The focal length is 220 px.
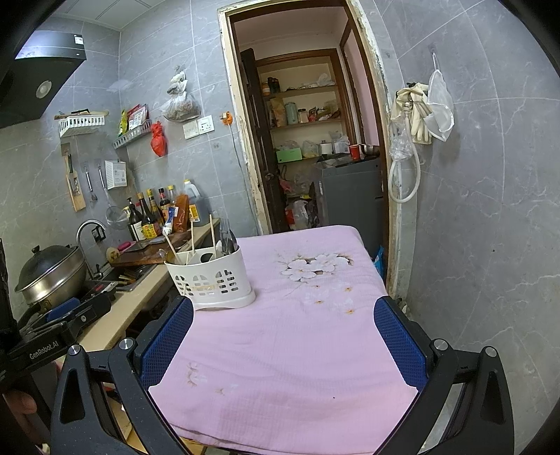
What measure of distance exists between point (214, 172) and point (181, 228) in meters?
0.33

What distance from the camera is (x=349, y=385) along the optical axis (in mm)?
236

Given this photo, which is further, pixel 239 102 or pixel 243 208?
pixel 243 208

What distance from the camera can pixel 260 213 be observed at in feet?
3.67

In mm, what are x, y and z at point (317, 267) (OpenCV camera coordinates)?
(92, 82, 548)

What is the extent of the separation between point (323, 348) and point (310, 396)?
0.303ft

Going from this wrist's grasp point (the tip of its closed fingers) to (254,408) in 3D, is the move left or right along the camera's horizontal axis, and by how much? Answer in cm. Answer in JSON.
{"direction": "left", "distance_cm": 3.7}

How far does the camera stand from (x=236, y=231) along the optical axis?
3.809ft

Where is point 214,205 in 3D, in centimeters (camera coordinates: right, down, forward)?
(-35.8, -16.2, 110.9)

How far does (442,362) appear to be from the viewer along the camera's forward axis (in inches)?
1.98

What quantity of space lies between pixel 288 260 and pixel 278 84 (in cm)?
208.8

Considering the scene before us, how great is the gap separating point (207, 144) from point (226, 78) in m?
0.36

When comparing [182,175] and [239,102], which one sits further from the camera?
[182,175]

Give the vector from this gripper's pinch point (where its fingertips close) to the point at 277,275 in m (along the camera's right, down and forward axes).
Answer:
(-0.011, 0.066, 0.416)

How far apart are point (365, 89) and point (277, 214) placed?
1.31 meters

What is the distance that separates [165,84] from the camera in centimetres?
84.1

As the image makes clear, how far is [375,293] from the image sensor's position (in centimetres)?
40.2

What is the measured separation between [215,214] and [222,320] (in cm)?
80.2

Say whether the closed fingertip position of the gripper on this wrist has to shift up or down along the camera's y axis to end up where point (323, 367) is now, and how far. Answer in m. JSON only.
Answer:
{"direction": "down", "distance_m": 0.160}

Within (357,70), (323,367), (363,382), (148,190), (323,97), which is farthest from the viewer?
(323,97)

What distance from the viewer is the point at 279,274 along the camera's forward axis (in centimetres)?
55.2

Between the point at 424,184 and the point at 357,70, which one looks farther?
the point at 357,70

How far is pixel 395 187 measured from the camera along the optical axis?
97.1cm

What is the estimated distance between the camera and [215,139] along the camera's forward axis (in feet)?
3.17

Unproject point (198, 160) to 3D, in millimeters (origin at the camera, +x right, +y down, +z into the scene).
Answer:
(-432, -395, 1014)

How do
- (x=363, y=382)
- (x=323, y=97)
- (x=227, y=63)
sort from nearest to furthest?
(x=363, y=382) → (x=227, y=63) → (x=323, y=97)

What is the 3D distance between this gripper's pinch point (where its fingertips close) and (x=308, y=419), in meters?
0.21
